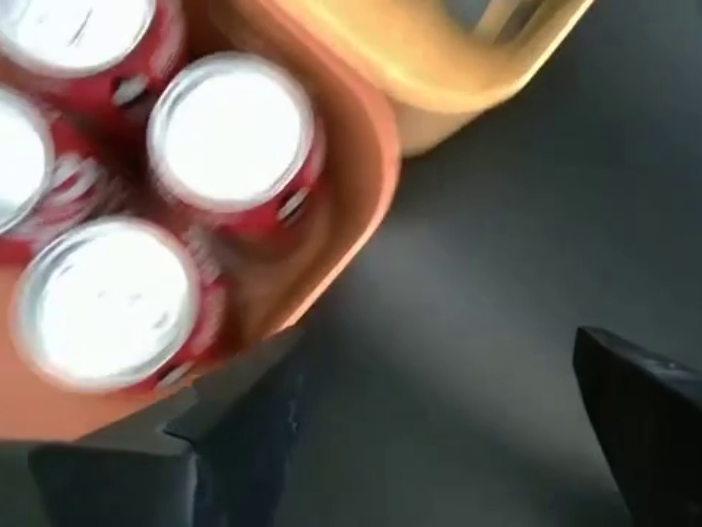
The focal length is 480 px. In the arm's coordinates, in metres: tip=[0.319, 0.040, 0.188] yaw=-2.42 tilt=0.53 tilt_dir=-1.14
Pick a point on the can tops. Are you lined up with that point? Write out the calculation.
Can tops: pixel (228, 125)
Where the gripper would land: (364, 339)
Gap right in the image ≈ -0.062 m
Gap up in the image ≈ 0.077 m
Image right, in the arm's axes = (cos(yaw), sin(yaw)) = (cos(-2.42), sin(-2.42)) = (-0.751, -0.661)
Image up, in the arm's axes = (-sin(yaw), cos(yaw)) = (0.661, -0.751)
Move = gap right × image right + gap up × image up = -0.062 × (-0.751, -0.661) + 0.077 × (0.661, -0.751) = (0.097, -0.017) m
New position = tip + move = (0.319, 0.040) + (0.097, -0.017) = (0.416, 0.023) m
Length of the move = √(0.097² + (-0.017)²) = 0.098 m
Lined up (within 0.02 m)? 0.098 ≥ 0.02, so no
